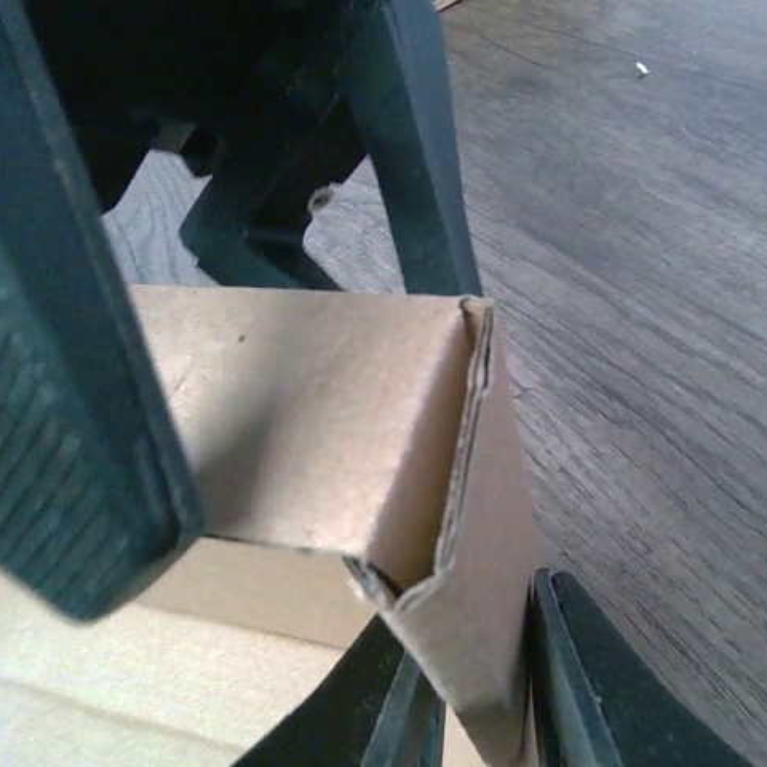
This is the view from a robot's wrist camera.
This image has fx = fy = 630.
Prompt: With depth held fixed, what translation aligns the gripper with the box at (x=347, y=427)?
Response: left by 1.4 cm, up by 4.2 cm

